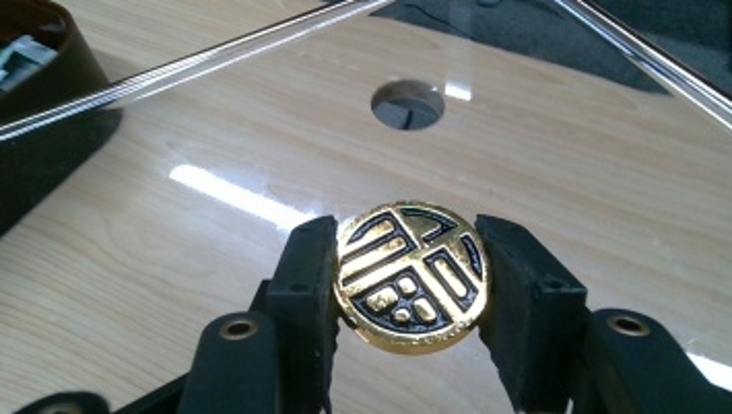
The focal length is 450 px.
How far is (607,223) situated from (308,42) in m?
0.245

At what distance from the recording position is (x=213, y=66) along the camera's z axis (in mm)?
329

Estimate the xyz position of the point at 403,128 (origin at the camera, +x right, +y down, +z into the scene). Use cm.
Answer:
(2.5, -5.1, 29.7)

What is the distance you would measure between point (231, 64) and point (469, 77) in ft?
0.568

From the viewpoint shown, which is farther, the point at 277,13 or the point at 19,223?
the point at 277,13

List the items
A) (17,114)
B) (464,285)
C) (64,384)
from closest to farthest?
(464,285)
(64,384)
(17,114)

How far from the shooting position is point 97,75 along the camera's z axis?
0.897 ft

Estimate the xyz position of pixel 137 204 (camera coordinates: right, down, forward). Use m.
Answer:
(-0.133, -0.001, 0.261)

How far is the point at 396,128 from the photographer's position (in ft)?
0.969

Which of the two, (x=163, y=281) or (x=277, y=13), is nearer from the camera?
(x=163, y=281)

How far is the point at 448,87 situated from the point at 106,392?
27.1 centimetres

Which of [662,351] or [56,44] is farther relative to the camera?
[56,44]

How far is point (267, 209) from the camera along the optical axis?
259 mm

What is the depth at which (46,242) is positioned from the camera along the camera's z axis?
246mm

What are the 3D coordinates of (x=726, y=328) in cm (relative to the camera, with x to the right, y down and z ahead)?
(17.8, 6.0, 21.8)

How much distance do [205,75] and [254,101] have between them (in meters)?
0.048

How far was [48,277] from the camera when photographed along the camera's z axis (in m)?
0.235

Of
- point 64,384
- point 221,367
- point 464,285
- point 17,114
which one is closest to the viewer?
point 221,367

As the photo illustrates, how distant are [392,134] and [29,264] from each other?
219 mm

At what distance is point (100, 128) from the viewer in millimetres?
281

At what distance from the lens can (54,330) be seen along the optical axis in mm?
218

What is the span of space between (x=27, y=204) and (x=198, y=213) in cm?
9.7

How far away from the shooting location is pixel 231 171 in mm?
275
